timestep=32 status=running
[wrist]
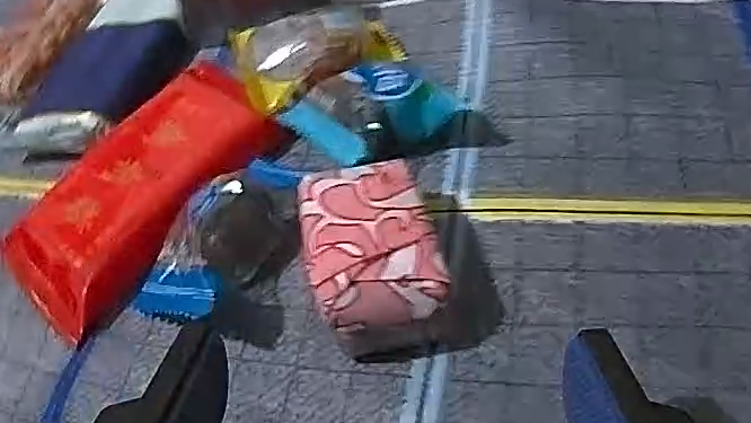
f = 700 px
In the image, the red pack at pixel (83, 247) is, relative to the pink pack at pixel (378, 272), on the left.
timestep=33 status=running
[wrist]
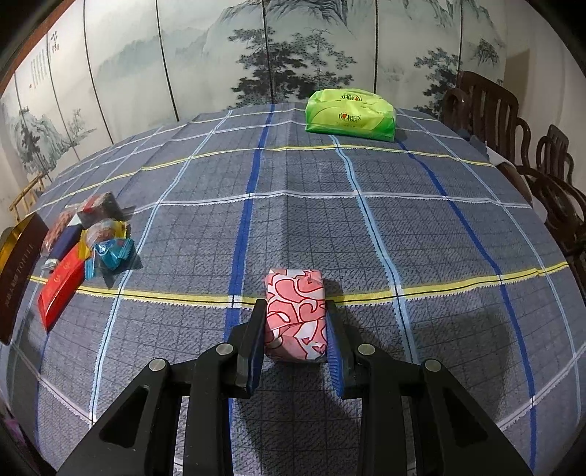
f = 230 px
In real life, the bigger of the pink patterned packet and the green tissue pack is the green tissue pack.
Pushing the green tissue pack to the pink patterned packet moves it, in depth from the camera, closer
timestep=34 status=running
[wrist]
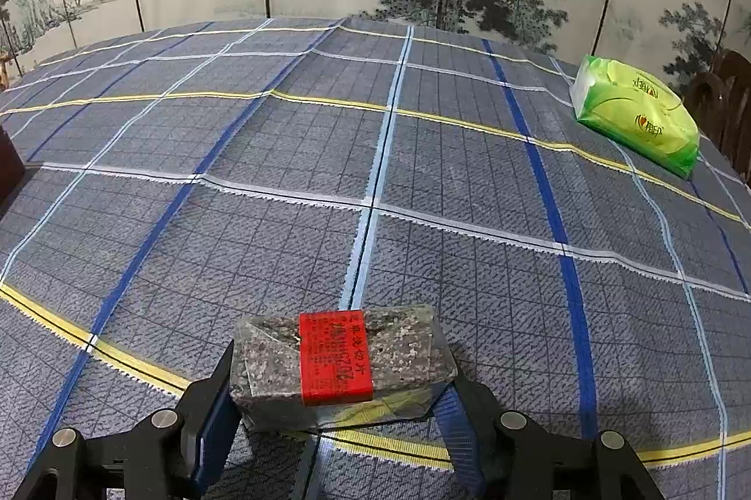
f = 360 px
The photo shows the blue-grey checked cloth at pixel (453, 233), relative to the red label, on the right.
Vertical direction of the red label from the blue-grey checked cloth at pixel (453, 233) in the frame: down
